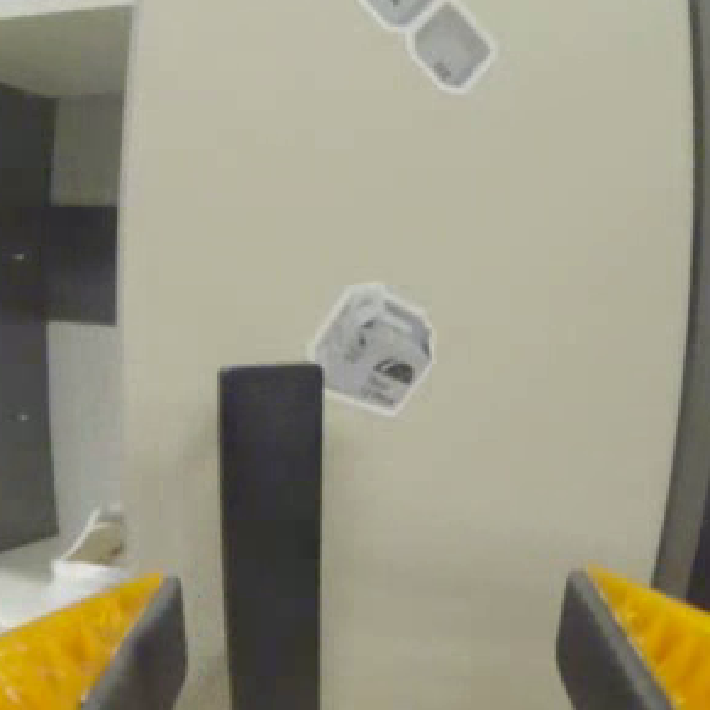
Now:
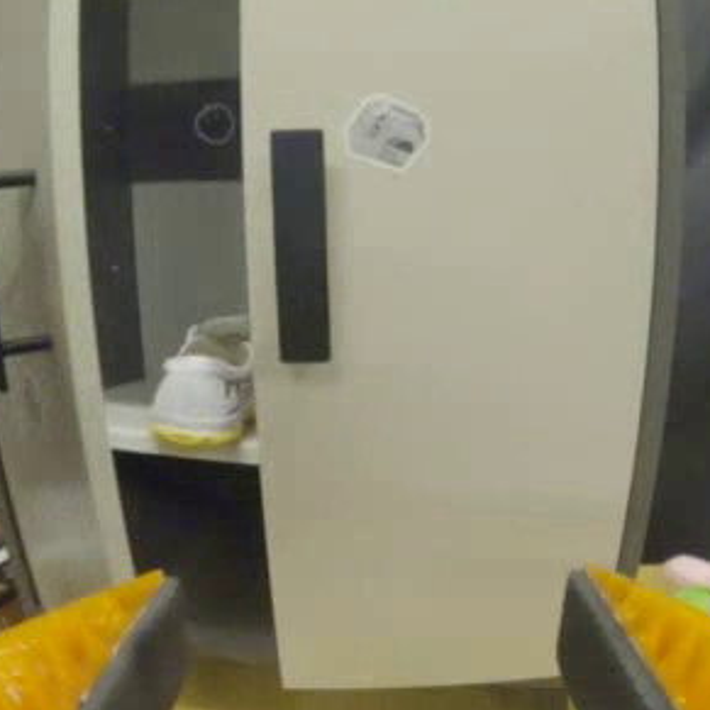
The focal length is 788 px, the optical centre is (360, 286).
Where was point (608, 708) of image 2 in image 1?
on the gripper
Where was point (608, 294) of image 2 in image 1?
[611, 531]
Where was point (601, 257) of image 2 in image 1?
[605, 487]
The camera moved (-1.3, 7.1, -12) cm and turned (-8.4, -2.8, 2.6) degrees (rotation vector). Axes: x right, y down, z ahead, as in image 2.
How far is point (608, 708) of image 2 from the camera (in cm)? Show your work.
Match in image 1: it moves with the camera, so can't triangulate
Depth by eye ≈ 10.9 cm
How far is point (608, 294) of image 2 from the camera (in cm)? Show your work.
Match in image 1: (611, 531)
Lens distortion: too large to triangulate
Depth by eye ≈ 48.0 cm
